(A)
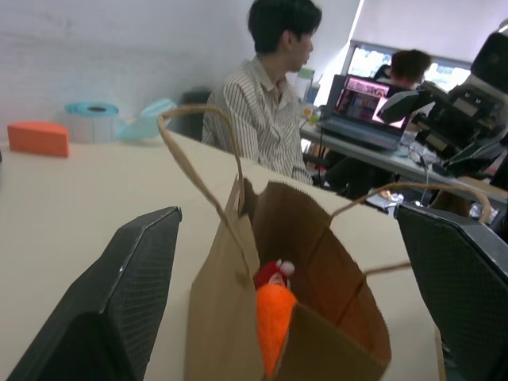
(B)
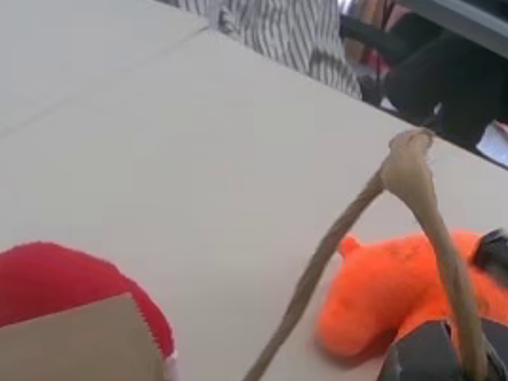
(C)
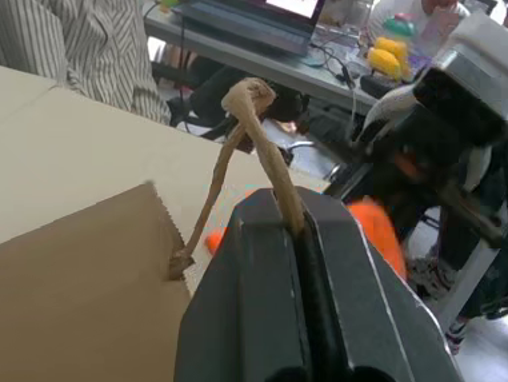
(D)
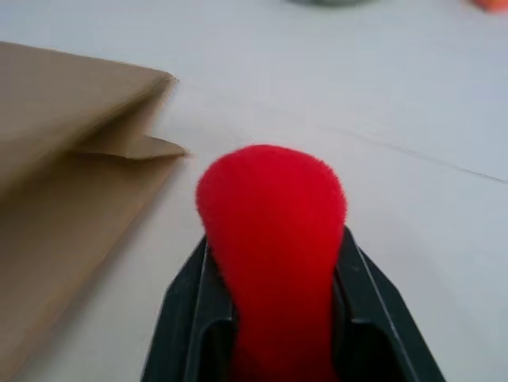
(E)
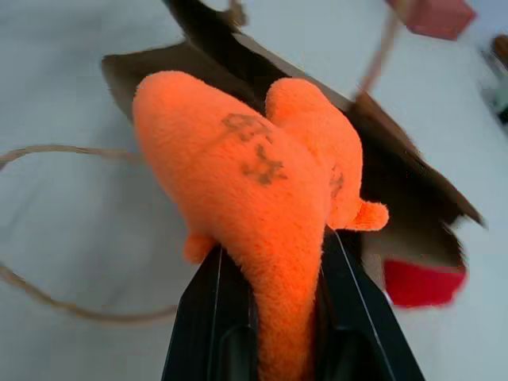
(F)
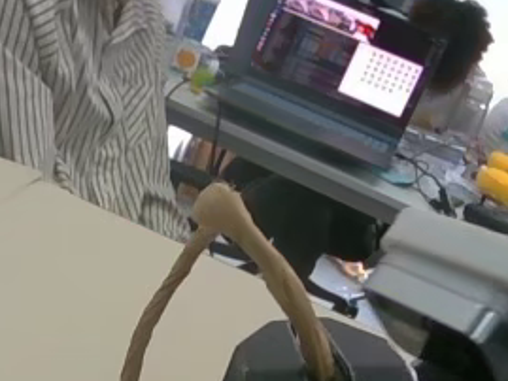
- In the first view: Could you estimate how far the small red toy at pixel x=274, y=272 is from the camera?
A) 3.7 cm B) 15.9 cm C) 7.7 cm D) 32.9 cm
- D
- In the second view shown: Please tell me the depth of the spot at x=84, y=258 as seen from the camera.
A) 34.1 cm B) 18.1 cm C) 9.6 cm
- A
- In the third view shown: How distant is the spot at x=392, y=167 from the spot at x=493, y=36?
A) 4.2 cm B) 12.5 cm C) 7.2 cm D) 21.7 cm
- C
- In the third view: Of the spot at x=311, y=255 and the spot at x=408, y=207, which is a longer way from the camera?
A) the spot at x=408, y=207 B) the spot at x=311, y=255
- A
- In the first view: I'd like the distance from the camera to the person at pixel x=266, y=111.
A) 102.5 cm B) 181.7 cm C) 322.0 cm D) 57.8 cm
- A
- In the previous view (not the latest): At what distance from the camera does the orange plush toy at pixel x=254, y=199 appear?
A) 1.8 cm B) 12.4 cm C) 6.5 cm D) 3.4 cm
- C
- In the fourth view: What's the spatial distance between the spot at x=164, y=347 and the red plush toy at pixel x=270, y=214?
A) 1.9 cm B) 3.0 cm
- B
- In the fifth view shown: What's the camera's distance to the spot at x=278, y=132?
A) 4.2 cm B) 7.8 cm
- B
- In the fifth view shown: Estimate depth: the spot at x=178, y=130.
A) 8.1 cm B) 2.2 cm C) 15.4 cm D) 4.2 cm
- A
